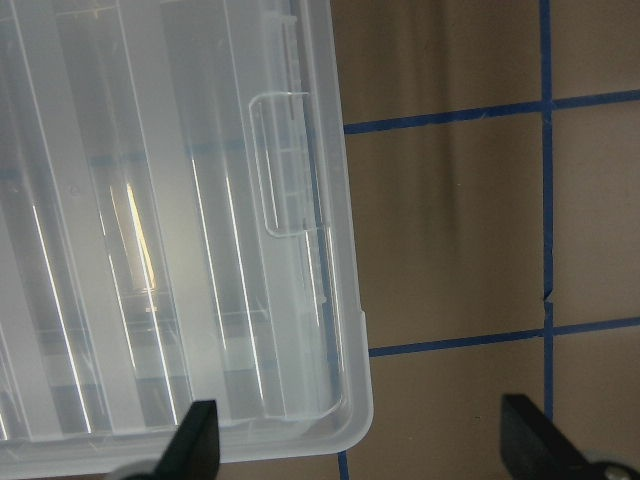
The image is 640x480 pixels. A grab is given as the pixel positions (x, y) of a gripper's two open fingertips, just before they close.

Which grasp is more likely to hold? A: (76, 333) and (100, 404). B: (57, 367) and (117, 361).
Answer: B

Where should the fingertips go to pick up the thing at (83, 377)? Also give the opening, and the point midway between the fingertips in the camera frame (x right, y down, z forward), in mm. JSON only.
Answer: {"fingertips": [[72, 398], [117, 388]], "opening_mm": 39, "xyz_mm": [-193, 131, 395]}

